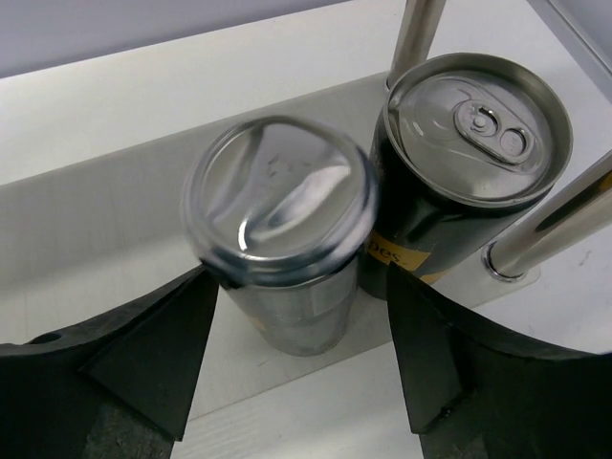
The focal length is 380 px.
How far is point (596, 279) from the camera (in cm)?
30.7
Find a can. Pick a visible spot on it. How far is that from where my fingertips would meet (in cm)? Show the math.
Where the fingertips would meet: at (300, 274), depth ~ 14.9 cm
Can: at (472, 142), depth ~ 11.2 cm
Ahead = object depth - fingertip depth = 11.2 - 14.9 = -3.7 cm
Right of the fingertips ~ 5.3 cm
Down from the fingertips ~ -4.4 cm
Straight-line distance = sqrt(ahead**2 + right**2 + down**2) = sqrt((-3.7)**2 + 5.3**2 + (-4.4)**2) = 7.8 cm
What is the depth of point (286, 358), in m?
0.223
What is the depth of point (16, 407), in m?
0.056
